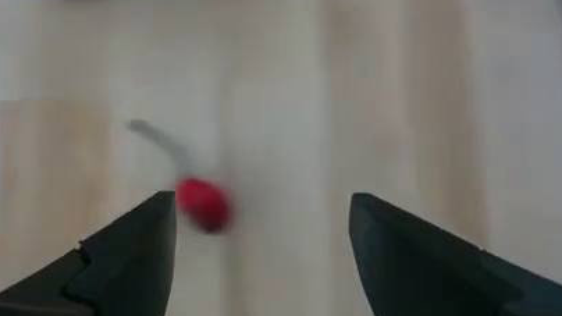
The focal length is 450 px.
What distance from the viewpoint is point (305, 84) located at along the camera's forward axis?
20.2cm

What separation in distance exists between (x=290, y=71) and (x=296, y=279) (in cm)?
8.9

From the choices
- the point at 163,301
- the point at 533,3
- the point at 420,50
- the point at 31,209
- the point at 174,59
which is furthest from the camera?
the point at 533,3

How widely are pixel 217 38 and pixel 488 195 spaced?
0.147m

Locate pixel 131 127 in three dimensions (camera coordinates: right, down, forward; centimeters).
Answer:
(-6.1, -1.2, 17.6)

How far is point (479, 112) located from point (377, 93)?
5.4 cm

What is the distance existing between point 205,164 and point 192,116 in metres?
0.021

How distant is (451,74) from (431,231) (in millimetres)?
158

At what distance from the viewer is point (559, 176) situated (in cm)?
24.0

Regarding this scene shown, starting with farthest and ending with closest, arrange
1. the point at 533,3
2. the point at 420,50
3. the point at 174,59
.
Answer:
the point at 533,3
the point at 420,50
the point at 174,59

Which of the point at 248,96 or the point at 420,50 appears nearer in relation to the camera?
the point at 248,96

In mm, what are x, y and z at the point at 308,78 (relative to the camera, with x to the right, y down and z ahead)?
(11, -36, 203)

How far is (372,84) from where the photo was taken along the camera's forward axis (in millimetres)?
212

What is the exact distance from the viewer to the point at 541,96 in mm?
241

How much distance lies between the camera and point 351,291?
20.1 cm

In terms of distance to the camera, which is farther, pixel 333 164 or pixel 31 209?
pixel 333 164

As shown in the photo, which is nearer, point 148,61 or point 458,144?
point 148,61

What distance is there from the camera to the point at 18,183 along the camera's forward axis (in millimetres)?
162

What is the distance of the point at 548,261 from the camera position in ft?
0.767

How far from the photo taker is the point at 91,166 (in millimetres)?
171

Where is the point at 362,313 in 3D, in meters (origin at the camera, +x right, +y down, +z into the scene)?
(0.034, 0.066, 0.202)

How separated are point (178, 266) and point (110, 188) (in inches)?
1.63

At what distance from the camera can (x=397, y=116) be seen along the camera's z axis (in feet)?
0.705
